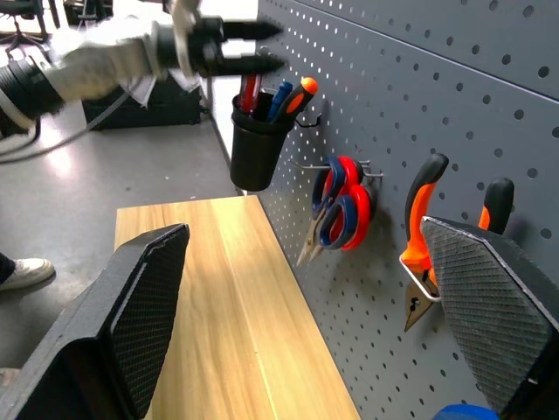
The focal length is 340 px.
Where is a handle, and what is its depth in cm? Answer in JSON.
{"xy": [301, 95], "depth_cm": 39.6}
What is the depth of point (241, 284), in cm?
55.6
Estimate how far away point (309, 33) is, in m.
0.412
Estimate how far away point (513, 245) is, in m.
0.076
